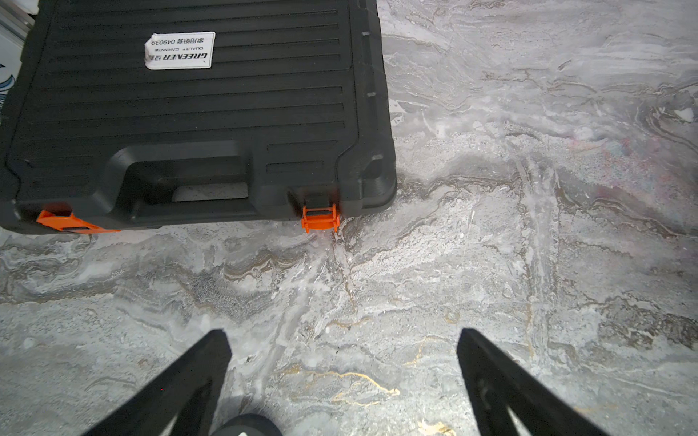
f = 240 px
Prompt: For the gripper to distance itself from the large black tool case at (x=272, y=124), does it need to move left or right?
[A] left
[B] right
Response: B

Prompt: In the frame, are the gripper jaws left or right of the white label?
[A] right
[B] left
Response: A

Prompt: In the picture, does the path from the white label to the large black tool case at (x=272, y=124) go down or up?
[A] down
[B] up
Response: A

